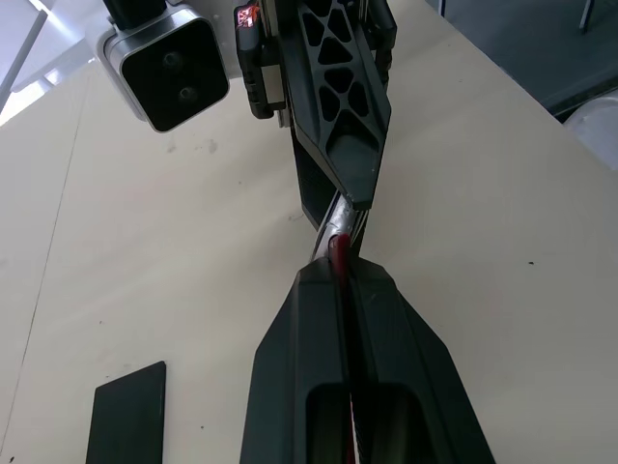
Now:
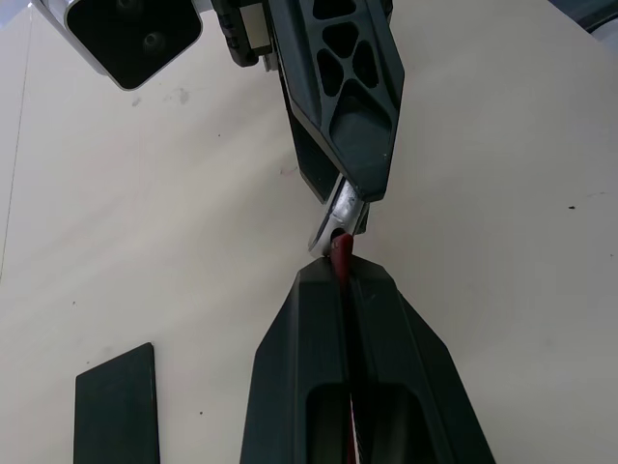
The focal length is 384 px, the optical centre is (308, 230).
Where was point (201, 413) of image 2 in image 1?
[202, 427]
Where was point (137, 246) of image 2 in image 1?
[160, 276]
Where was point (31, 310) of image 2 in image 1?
[61, 328]
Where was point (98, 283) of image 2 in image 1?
[122, 307]
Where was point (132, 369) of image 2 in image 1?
[145, 384]
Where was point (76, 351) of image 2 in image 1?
[98, 366]
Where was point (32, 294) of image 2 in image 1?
[63, 313]
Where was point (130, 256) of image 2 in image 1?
[153, 285]
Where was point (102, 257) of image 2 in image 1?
[129, 284]
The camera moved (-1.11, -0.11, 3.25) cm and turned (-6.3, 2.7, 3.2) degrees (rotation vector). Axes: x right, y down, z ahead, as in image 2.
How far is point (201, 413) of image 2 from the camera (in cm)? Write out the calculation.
In image 1: (202, 427)
Lens distortion: small
Corrected for the turn = (202, 427) rotated by (6.3, -2.7, -3.2) degrees = (198, 384)
Shift in y = 384 - 413 = -29 px
Pixels from centre = 384 - 230 = 154 px
Depth = (focal length × move down - pixels from centre × move ahead) / shift = (384 × (-0.11) - 154 × 3.25) / (-29) = (-42.24 - 500.5) / (-29) = -542.74 / (-29) = 18.7 cm
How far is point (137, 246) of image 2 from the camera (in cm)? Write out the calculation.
In image 1: (160, 276)
Lens distortion: small
Corrected for the turn = (160, 276) rotated by (6.3, -2.7, -3.2) degrees = (142, 243)
Shift in x = 142 - 137 = 5 px, too small to triangulate
Depth by eye ≈ 25.5 cm
